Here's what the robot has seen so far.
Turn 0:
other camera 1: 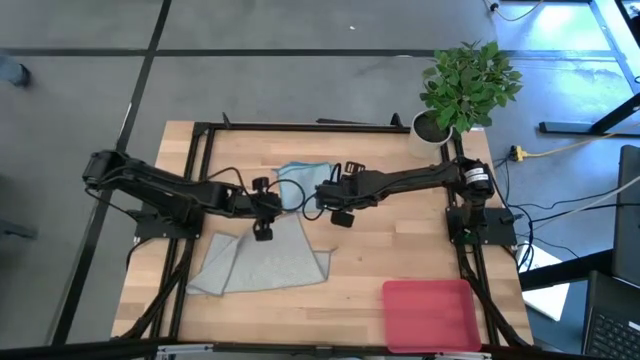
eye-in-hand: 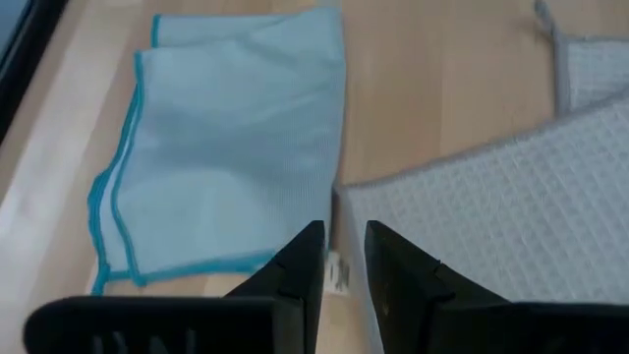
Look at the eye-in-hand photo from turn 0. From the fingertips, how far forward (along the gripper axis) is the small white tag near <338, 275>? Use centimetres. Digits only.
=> 5.8
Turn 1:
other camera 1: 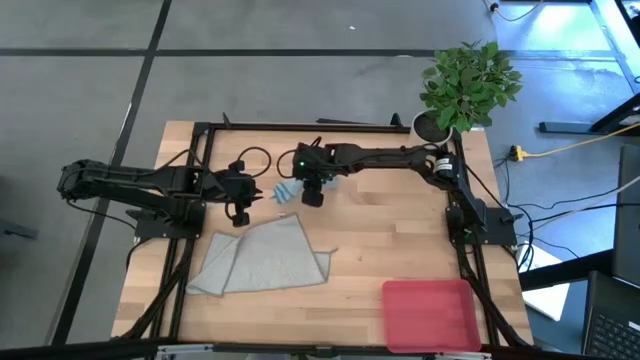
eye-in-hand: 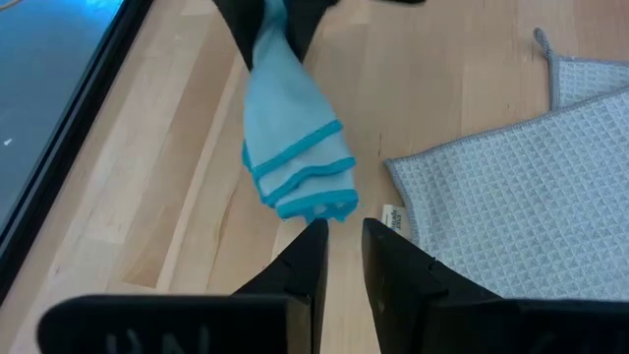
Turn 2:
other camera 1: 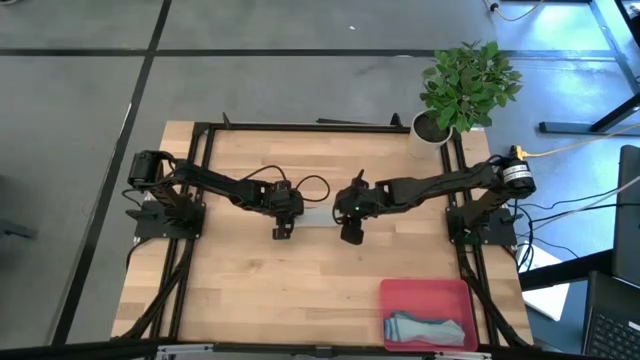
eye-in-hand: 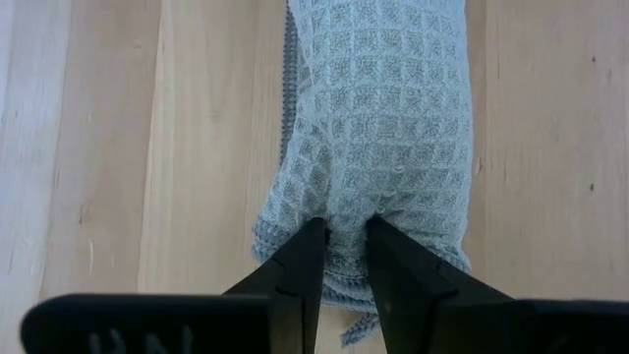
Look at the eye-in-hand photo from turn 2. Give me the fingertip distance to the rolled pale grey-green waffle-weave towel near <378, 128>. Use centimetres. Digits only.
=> 3.9
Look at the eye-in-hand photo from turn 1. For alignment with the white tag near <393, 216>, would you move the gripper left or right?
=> right
